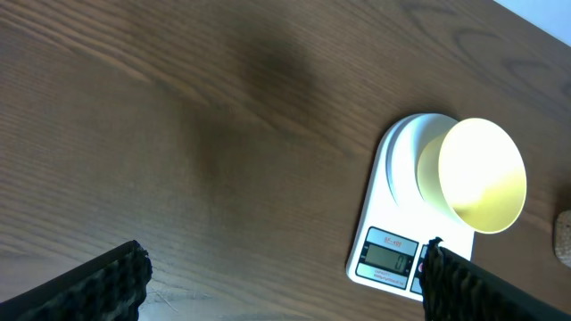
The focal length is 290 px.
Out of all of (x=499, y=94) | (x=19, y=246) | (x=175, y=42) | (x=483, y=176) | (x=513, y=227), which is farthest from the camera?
(x=499, y=94)

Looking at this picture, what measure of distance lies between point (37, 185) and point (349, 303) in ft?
1.06

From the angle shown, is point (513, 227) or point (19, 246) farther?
point (513, 227)

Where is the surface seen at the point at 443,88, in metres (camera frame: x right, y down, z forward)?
(0.222, -0.102, 0.410)

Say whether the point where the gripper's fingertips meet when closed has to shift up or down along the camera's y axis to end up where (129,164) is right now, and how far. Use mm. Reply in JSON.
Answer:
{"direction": "up", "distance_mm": 30}

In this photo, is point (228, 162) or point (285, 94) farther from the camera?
point (285, 94)

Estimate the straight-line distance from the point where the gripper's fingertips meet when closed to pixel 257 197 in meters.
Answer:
0.21

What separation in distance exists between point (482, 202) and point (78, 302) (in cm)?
38.5

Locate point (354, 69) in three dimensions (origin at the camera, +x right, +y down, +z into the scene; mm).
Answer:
(85, -117, 370)

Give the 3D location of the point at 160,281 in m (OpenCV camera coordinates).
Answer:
(-0.119, 0.112, 0.267)

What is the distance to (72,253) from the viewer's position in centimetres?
25.0

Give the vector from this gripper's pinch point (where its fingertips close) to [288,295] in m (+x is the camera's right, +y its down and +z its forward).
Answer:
(0.001, 0.106, 0.204)

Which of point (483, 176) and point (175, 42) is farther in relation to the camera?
point (483, 176)

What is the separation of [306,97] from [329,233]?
0.16 m

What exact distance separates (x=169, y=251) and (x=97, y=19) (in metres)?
0.24

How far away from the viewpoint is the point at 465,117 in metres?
0.41

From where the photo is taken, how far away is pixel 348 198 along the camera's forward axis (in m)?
0.34

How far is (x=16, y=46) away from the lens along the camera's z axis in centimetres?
26.3

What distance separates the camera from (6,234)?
23.9 cm

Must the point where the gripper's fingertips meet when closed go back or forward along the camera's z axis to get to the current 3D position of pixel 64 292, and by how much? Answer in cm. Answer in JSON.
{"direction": "back", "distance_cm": 3.2}

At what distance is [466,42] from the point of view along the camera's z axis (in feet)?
1.45

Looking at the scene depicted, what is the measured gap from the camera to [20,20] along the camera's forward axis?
267mm

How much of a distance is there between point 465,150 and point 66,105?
0.42 metres

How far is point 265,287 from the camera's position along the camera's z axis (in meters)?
0.29

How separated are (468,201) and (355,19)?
0.27 metres

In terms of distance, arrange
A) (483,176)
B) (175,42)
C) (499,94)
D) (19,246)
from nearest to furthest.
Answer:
(19,246) → (175,42) → (483,176) → (499,94)

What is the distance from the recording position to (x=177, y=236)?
27.8 centimetres
